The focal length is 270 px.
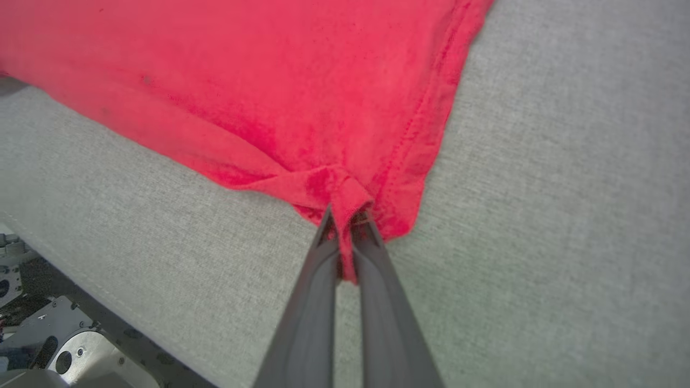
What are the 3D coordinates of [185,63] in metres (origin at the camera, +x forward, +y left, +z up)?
(0.155, 0.094, 0.075)

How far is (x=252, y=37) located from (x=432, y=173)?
12.6cm

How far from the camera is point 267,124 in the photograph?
142 millimetres

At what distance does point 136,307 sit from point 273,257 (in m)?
0.085

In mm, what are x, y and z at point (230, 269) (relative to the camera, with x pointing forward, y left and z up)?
(135, 57, -42)

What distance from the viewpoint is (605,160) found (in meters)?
0.125

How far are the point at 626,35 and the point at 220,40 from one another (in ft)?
0.790

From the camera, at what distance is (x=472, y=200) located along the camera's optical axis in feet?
0.406

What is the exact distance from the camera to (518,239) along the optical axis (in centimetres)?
11.8

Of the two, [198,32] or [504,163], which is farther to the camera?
[198,32]

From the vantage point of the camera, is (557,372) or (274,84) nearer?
(557,372)

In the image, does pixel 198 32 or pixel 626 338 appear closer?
pixel 626 338

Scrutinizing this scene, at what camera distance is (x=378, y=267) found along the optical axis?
73 millimetres

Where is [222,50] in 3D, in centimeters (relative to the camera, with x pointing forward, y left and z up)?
(15.3, 7.0, 8.1)

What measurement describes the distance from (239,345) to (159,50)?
0.577 ft

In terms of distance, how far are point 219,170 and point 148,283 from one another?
0.074 m

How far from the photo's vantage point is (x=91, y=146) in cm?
16.2

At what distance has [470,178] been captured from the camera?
12.6 cm

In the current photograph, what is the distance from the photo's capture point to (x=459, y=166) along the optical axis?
0.128m

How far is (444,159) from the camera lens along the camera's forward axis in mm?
130

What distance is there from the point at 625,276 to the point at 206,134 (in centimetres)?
21.2
